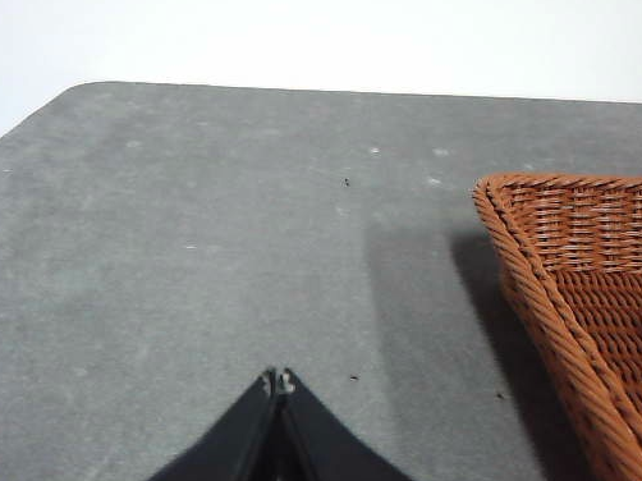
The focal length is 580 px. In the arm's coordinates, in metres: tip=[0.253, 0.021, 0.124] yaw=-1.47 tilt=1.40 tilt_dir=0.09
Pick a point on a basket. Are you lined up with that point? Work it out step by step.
Basket: pixel (585, 244)
Spot straight below the gripper: below the image
Offset right in the image ~ 0.200 m
Offset up in the image ~ 0.230 m
Image right, in the arm's axes = (cos(yaw), sin(yaw)) = (cos(-1.47), sin(-1.47)) = (0.101, -0.995)
Image up, in the arm's axes = (-sin(yaw), cos(yaw)) = (0.995, 0.101)
Move = offset right * image right + offset up * image up = 0.200 * (0.101, -0.995) + 0.230 * (0.995, 0.101) = (0.249, -0.176) m
Target = tip + move = (0.253, 0.021) + (0.249, -0.176) = (0.502, -0.155) m
Length of the move = sqrt(0.249**2 + (-0.176)**2) = 0.305 m
Lined up (within 0.02 m)? 0.305 >= 0.02, so no
